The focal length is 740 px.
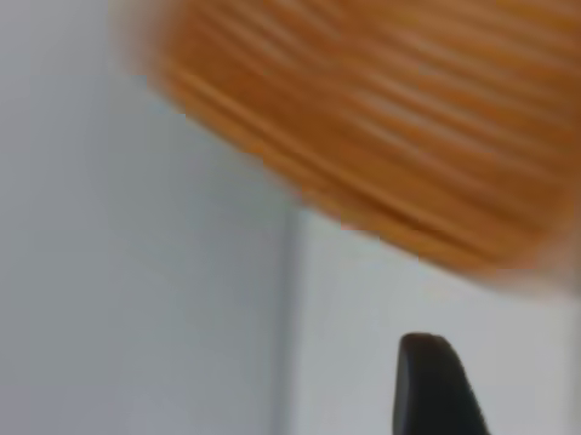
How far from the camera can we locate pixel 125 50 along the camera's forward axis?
1.372ft

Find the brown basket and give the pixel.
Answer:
(410, 91)

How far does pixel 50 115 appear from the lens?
39.6 centimetres

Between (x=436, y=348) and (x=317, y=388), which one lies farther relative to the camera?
(x=317, y=388)

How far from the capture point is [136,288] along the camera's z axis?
1.444 feet

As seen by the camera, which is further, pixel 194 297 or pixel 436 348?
pixel 194 297

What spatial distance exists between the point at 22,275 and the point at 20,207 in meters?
0.036

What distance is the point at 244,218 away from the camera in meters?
0.489

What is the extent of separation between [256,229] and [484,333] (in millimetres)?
183

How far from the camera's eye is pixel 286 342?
1.661 feet

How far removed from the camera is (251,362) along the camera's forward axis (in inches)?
19.83

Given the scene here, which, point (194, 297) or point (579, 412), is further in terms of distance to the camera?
point (194, 297)

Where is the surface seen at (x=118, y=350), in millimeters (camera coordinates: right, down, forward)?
(-101, 79, 436)

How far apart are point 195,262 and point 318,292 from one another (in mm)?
81

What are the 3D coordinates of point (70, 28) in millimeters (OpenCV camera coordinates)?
(-117, -101, 397)

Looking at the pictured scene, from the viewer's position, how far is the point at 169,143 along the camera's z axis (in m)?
0.443

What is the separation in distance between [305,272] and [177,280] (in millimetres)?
88

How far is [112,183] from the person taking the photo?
42.3 centimetres
